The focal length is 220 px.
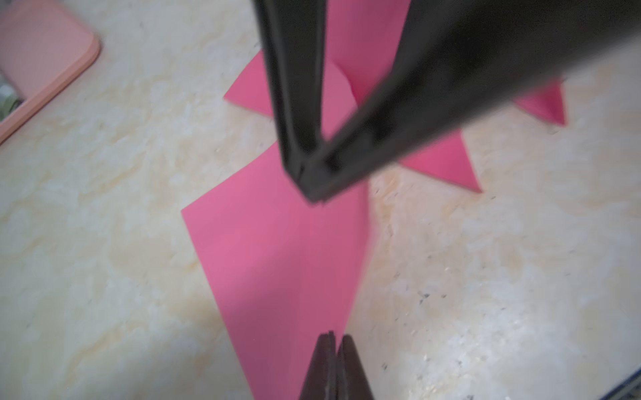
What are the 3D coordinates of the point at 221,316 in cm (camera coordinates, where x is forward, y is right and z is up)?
(16.8, -7.8, -7.7)

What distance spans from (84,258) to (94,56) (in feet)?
0.754

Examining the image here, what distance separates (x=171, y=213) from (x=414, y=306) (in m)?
0.210

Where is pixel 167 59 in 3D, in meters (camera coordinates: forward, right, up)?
(0.251, -0.178, 0.156)

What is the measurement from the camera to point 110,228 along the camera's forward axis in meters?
0.200

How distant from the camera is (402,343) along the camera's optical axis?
14.9 centimetres

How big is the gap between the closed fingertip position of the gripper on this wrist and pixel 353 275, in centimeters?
7.3

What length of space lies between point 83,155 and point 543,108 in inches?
16.77

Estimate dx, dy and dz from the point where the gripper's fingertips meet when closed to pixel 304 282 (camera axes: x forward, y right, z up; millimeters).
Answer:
(72, -16, -2)

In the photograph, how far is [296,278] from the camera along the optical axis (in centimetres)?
16.9

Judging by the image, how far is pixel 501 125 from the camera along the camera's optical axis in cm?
18.4

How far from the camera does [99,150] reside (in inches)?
8.91

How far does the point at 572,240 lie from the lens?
0.510 ft

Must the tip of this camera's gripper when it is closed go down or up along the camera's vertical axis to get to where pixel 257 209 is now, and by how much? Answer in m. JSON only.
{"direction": "up", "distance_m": 0.049}

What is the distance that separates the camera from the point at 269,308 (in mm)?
166

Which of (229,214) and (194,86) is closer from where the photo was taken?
(229,214)

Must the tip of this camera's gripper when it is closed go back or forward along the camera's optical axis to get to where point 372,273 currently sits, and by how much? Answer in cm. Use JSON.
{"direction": "forward", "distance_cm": 6.8}

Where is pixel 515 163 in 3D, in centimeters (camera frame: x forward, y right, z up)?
(17.4, 14.8, 3.2)

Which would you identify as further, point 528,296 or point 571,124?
point 571,124

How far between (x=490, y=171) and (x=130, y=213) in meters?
0.307

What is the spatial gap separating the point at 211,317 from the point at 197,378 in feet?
0.124

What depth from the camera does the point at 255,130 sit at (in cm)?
21.0

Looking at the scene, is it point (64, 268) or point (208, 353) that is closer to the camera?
point (208, 353)

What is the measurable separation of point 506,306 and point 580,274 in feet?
0.177

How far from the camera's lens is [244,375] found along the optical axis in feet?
0.508

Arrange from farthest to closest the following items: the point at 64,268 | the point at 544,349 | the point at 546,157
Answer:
the point at 64,268, the point at 546,157, the point at 544,349

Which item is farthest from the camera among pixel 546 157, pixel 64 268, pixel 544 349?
pixel 64 268
